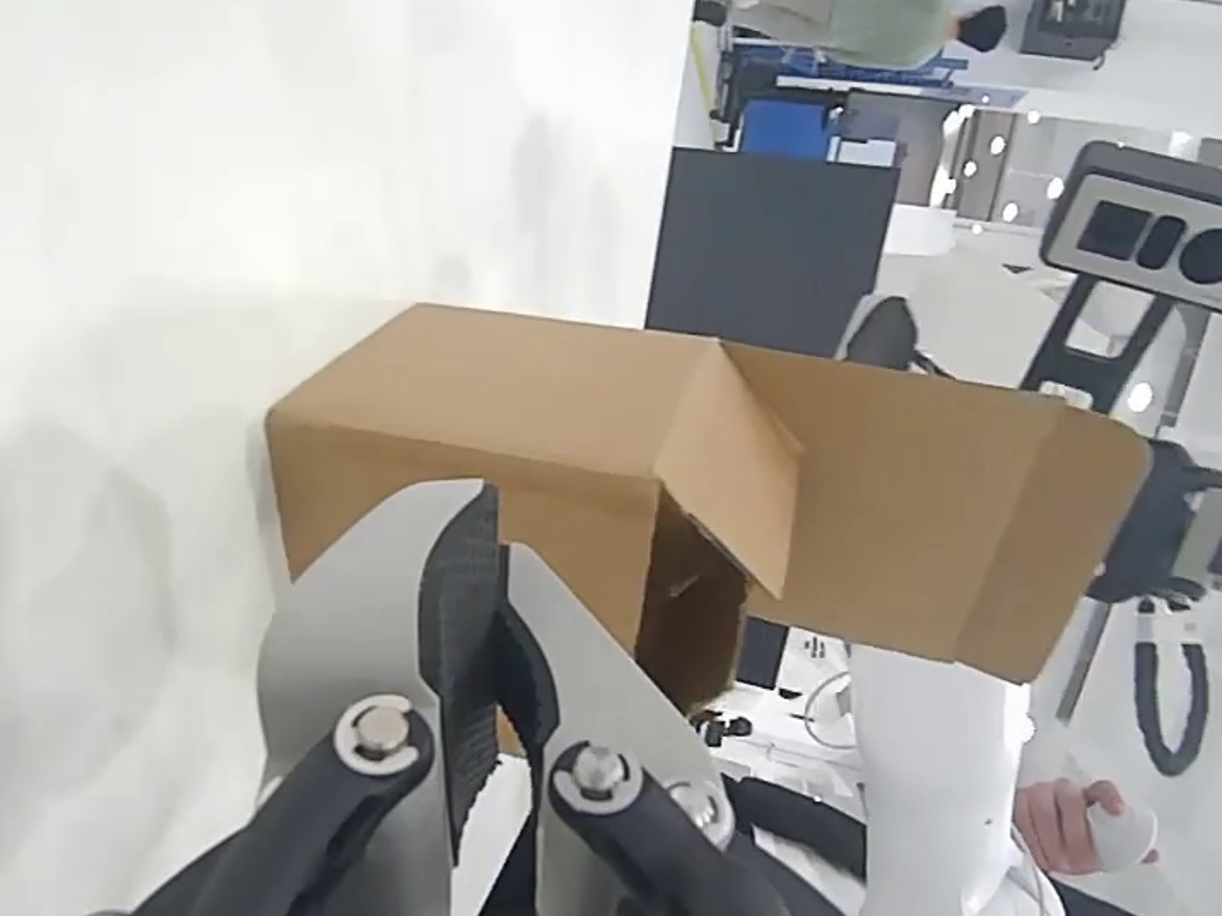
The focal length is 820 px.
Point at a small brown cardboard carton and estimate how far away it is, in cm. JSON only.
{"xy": [1007, 508], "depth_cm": 18.7}
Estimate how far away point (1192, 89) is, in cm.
509.0
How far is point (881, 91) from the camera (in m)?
5.872
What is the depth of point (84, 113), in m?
0.108
